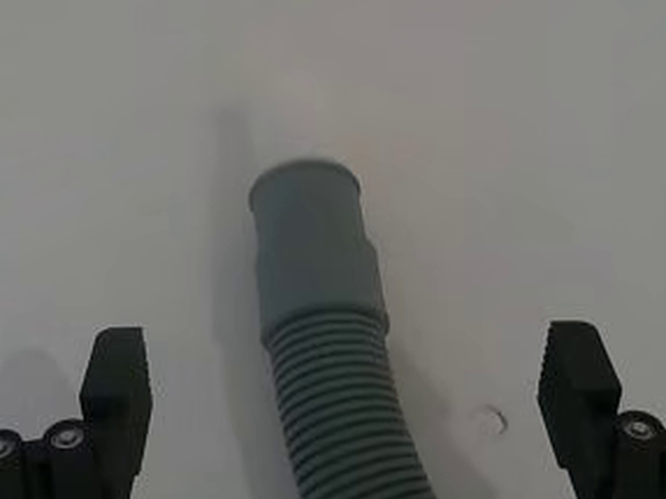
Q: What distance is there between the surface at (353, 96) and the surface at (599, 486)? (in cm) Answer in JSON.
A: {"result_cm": 12.2}
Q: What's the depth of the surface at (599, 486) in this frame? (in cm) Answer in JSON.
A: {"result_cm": 14.7}
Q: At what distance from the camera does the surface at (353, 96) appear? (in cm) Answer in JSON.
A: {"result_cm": 23.4}
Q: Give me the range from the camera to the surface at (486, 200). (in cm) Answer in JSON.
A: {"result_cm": 21.7}
